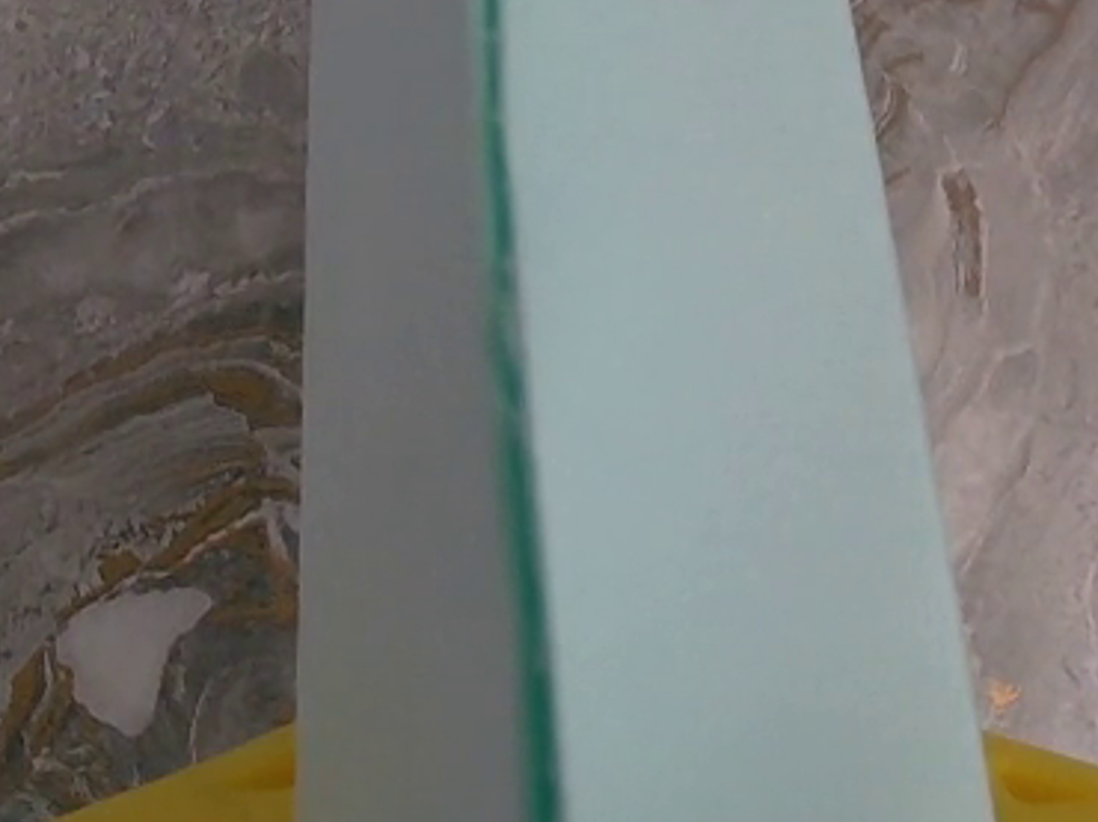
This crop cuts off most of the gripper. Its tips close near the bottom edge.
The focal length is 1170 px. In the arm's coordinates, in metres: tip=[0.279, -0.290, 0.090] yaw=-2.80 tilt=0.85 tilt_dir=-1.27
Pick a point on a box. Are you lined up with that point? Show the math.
Box: at (686, 390)
Going straight down, the gripper lands at: (657, 799)
Gap right in the picture ≈ -0.001 m
Gap up in the picture ≈ 0.019 m
Picture right, in the arm's axes = (cos(yaw), sin(yaw)) = (cos(-2.80), sin(-2.80)) = (-0.942, -0.335)
Picture up, in the arm's axes = (-sin(yaw), cos(yaw)) = (0.335, -0.942)
Move = gap right × picture right + gap up × picture up = -0.001 × (-0.942, -0.335) + 0.019 × (0.335, -0.942) = (0.007, -0.018) m
Target = tip + move = (0.279, -0.290) + (0.007, -0.018) = (0.286, -0.308) m
Distance to move = √(0.007² + (-0.018)²) = 0.019 m
Lined up (within 0.02 m)? 0.019 < 0.02, so yes
